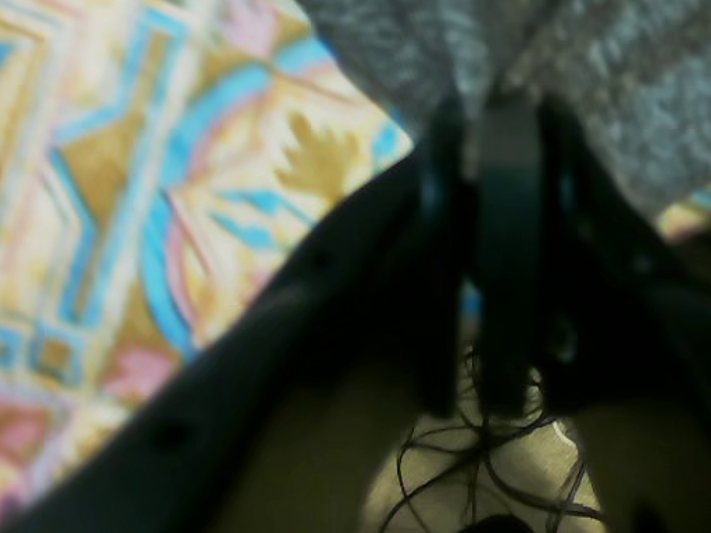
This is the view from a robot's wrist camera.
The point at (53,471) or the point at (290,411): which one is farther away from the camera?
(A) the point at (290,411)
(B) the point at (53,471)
(B) the point at (53,471)
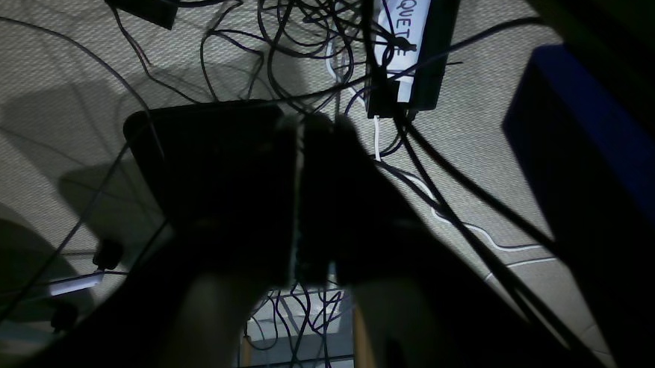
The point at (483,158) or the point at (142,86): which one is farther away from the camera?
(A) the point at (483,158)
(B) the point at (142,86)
(A) the point at (483,158)
